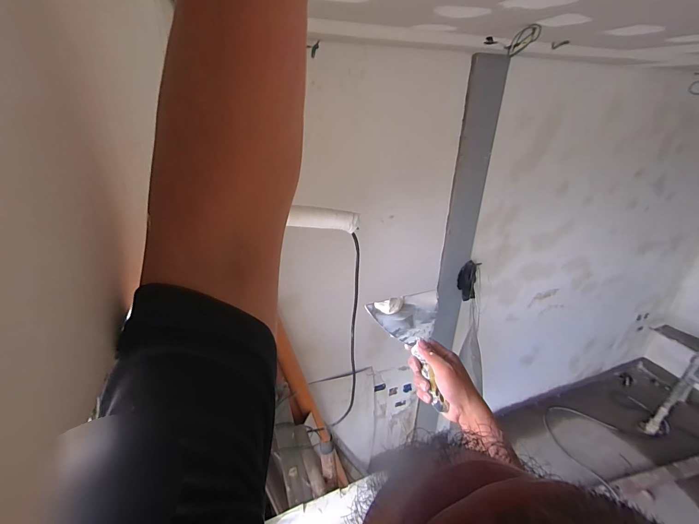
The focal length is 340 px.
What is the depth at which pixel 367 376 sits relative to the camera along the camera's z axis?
259.1 cm

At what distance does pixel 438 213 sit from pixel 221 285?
2.083m

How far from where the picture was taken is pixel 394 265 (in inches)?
83.44

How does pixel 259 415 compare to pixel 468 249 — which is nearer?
pixel 259 415

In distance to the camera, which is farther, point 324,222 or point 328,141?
point 328,141

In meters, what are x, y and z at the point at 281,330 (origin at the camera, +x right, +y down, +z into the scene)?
(-0.402, 0.405, 1.981)

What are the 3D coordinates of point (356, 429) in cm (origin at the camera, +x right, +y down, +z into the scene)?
(5.7, 132.3, 265.5)

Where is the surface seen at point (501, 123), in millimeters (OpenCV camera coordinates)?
(888, -805, 1955)

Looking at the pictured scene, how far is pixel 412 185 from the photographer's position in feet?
6.437

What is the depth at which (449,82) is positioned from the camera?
176.2 cm

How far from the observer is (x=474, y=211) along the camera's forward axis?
2.228m

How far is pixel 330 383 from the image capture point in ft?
7.798

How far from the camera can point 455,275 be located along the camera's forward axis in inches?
94.64

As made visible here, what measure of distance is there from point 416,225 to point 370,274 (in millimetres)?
420

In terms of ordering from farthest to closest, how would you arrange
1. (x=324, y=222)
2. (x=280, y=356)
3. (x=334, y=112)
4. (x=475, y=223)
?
(x=475, y=223), (x=280, y=356), (x=334, y=112), (x=324, y=222)

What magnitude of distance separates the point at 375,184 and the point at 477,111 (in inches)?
28.26

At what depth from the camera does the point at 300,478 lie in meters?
1.194

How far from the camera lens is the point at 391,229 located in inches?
79.12

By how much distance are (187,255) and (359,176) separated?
168.1 centimetres

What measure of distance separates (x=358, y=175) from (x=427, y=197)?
0.494 metres

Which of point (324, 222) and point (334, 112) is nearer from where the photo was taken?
point (324, 222)

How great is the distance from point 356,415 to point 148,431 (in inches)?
106.90

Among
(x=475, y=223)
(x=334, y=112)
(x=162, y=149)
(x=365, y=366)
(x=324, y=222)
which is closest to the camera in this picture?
(x=162, y=149)
